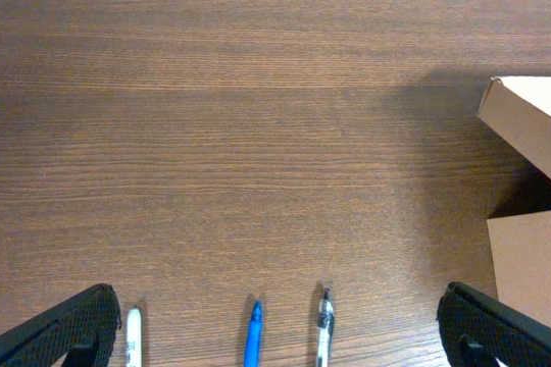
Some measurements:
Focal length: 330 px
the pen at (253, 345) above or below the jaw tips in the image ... Below.
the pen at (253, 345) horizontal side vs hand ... Left.
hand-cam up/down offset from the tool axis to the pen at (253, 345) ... Down by 17.1 cm.
